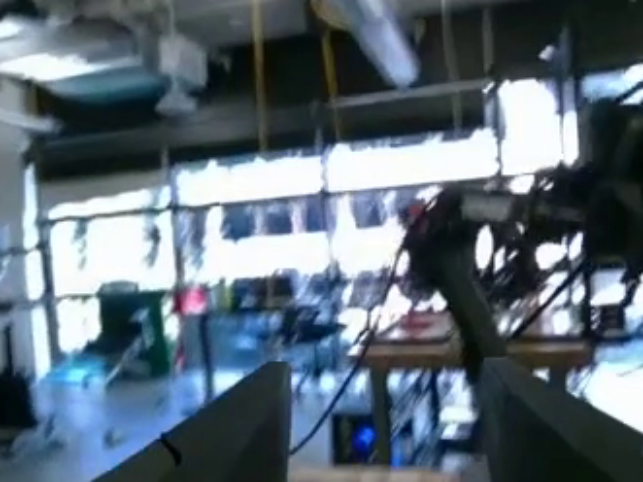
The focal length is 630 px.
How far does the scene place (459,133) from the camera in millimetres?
4555

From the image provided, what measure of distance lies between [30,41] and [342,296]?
2805mm

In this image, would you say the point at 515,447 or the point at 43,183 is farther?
the point at 43,183

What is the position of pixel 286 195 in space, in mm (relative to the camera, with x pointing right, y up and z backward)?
(-260, 336, -4785)

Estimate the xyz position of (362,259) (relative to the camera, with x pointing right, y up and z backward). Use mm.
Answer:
(302, -141, -4627)

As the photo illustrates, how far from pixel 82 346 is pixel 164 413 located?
0.908m

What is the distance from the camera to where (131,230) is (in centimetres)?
503.0

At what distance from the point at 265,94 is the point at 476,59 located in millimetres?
1590

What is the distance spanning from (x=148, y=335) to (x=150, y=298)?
292mm

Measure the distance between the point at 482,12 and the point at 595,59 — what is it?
85.5 cm

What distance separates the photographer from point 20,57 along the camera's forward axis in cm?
455.2

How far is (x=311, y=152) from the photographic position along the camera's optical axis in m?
4.780

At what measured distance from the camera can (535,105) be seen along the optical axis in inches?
170.78

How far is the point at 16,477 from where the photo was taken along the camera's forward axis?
365.0 centimetres

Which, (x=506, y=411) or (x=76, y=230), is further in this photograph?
(x=76, y=230)

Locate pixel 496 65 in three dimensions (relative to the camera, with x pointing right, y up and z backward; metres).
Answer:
(1.248, 1.246, -4.544)

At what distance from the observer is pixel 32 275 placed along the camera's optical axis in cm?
464.5

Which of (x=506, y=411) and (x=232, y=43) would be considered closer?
(x=506, y=411)

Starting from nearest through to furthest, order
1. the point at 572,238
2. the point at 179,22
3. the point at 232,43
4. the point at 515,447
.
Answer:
1. the point at 515,447
2. the point at 572,238
3. the point at 179,22
4. the point at 232,43

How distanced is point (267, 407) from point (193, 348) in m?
4.944

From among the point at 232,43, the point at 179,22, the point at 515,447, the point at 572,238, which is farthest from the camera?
the point at 232,43

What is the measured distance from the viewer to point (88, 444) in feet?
13.678

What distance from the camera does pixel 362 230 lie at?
4639 millimetres
